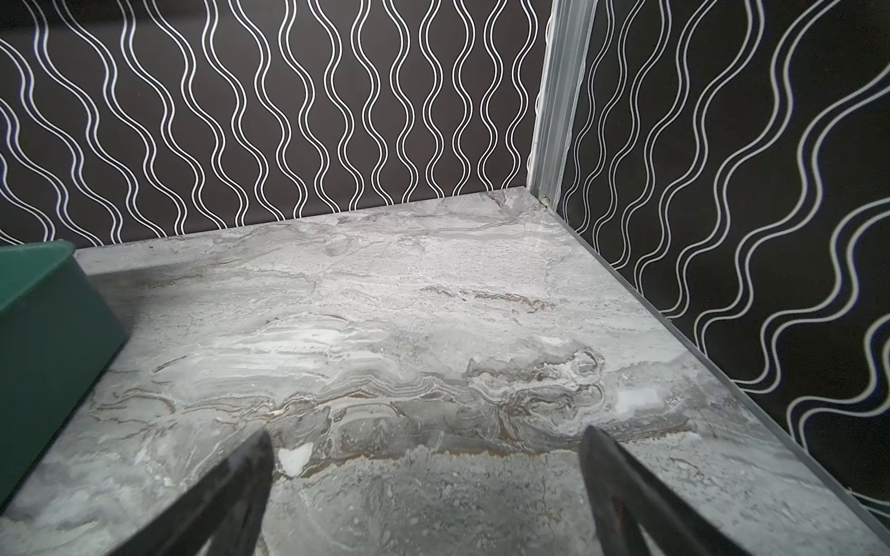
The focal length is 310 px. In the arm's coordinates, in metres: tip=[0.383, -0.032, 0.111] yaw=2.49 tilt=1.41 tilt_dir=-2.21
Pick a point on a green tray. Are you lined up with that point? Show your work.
Green tray: pixel (60, 327)
Going straight down, the gripper lands: below the picture
Offset right in the picture ≈ -0.261 m
Offset up in the picture ≈ 0.110 m
Picture right, in the arm's axes = (cos(yaw), sin(yaw)) = (cos(2.49), sin(2.49)) = (-0.795, 0.606)
Picture up, in the arm's axes = (-sin(yaw), cos(yaw)) = (-0.606, -0.795)
Move = offset right * picture right + offset up * picture up = -0.261 * (-0.795, 0.606) + 0.110 * (-0.606, -0.795) = (0.141, -0.246) m
Target = tip + move = (0.383, -0.032) + (0.141, -0.246) = (0.524, -0.278) m
Length of the move = sqrt(0.141^2 + (-0.246)^2) = 0.284 m
Lined up (within 0.02 m)? 0.284 >= 0.02, so no
